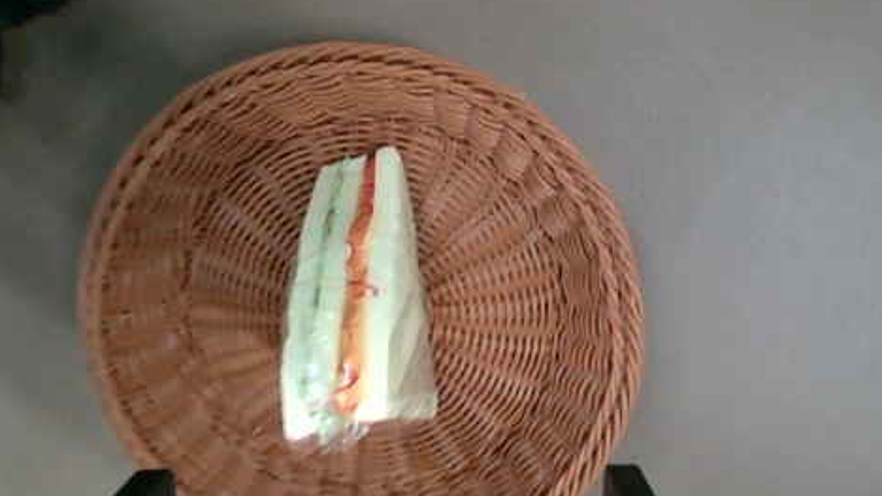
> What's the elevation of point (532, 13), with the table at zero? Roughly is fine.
0 mm
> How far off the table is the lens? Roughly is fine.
411 mm
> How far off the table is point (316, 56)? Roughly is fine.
54 mm
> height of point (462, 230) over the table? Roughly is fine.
16 mm
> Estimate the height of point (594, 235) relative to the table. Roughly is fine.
57 mm
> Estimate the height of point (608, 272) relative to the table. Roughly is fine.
56 mm
